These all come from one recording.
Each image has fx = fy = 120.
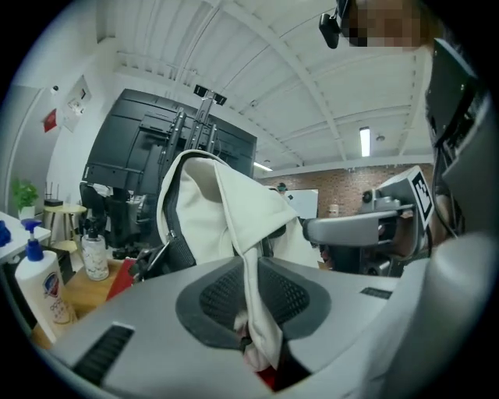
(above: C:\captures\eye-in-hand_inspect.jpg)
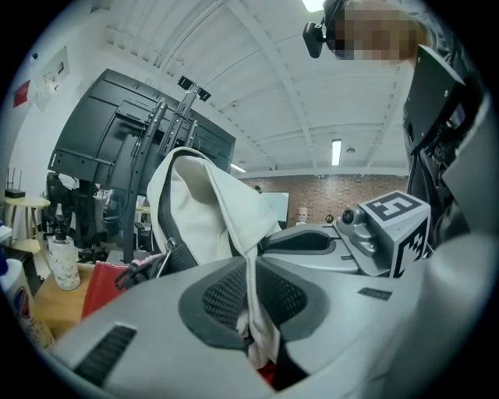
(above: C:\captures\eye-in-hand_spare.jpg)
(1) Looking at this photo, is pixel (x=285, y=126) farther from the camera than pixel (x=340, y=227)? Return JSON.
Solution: {"answer": true}
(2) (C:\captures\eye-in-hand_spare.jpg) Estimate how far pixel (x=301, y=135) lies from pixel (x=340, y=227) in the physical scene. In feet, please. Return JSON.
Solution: {"answer_ft": 10.6}
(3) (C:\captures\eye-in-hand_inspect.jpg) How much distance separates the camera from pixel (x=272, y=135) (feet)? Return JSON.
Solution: {"answer_ft": 10.1}
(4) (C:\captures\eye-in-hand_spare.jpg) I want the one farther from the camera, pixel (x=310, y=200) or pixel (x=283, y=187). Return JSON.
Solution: {"answer": "pixel (x=283, y=187)"}
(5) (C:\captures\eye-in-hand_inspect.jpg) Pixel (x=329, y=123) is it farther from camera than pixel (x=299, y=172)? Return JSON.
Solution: {"answer": false}
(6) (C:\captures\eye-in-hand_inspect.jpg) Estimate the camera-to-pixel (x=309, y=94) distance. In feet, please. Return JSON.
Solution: {"answer_ft": 5.1}
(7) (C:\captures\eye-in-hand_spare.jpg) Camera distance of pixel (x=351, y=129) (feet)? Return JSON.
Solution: {"answer_ft": 6.3}
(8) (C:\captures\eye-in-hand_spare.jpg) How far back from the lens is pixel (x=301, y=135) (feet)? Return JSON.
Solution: {"answer_ft": 8.7}
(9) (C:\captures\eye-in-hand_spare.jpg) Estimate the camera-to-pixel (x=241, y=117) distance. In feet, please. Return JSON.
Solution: {"answer_ft": 7.8}
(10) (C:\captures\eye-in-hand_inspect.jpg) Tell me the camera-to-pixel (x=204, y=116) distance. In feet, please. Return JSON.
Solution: {"answer_ft": 2.2}
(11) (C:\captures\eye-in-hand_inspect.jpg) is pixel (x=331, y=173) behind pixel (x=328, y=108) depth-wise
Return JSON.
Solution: {"answer": true}
